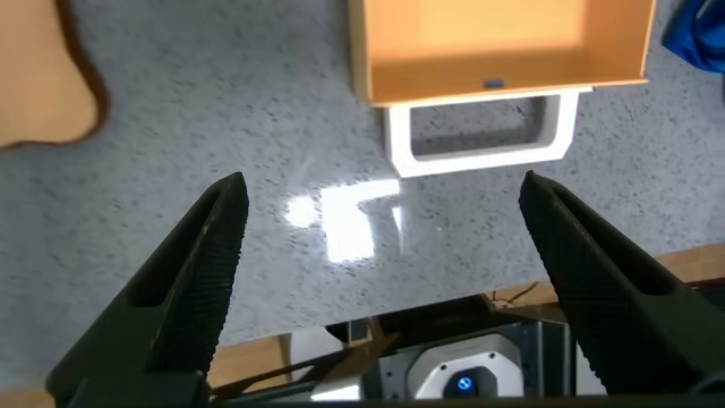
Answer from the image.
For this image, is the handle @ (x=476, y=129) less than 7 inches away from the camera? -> No.
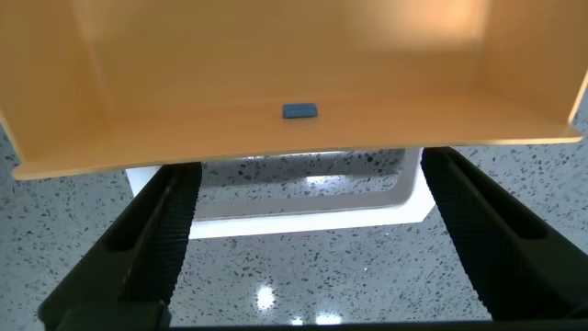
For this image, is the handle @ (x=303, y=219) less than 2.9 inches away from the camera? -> No.
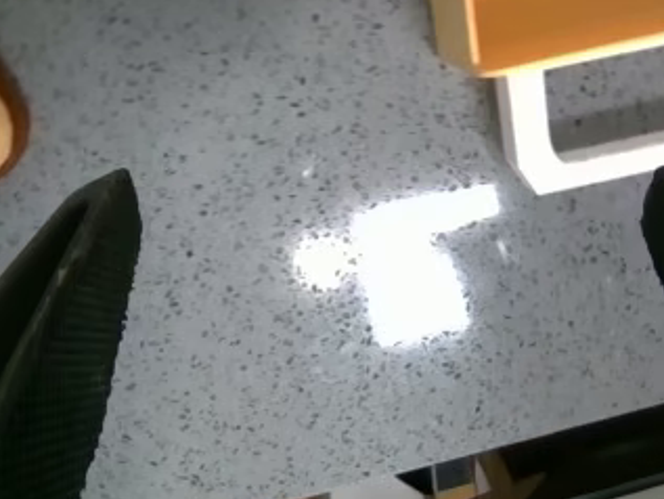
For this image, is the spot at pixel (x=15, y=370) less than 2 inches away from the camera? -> No.
